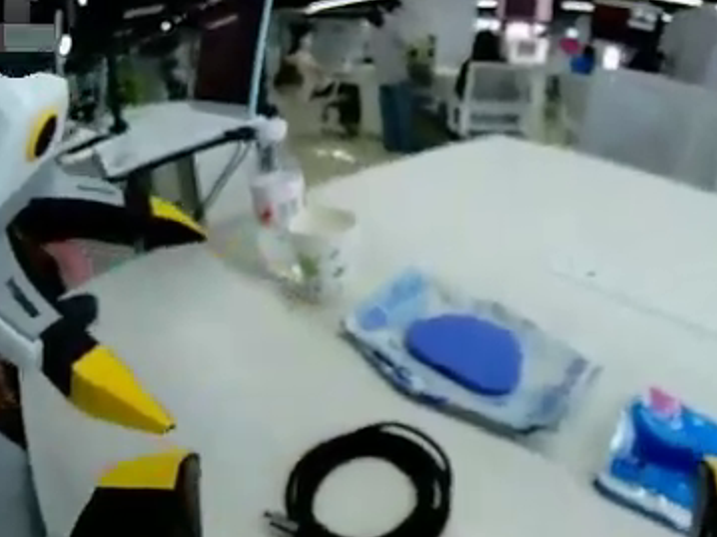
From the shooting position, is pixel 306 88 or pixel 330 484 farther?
pixel 306 88

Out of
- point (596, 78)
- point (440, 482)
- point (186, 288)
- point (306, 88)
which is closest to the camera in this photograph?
point (440, 482)

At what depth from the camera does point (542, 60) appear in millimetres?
2904

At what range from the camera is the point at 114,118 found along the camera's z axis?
1.300 meters

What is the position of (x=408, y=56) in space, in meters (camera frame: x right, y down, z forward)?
(0.359, -1.796, 3.264)

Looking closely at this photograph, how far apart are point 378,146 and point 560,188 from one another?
3.347 m

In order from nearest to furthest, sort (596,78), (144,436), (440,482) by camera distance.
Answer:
(440,482)
(144,436)
(596,78)

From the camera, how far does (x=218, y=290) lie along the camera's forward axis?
0.488m

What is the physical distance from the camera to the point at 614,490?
0.210 metres

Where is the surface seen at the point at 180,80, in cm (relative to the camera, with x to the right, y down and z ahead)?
(-233.3, -231.4, 464.6)

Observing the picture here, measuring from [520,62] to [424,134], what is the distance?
1.039 metres

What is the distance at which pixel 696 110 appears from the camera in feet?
2.755

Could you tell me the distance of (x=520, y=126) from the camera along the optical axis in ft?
9.359

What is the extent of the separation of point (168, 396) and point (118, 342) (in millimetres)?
125

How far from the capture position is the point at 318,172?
3.321m

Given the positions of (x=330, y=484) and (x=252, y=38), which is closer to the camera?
(x=330, y=484)

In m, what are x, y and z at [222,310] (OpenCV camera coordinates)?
(-0.152, 0.045, 0.452)

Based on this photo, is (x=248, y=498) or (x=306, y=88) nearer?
(x=248, y=498)

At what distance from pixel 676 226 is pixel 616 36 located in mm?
2913

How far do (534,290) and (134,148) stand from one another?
0.644 m

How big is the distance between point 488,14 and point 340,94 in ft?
8.034

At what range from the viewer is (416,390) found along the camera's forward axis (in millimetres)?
316

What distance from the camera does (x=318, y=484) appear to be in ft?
0.842
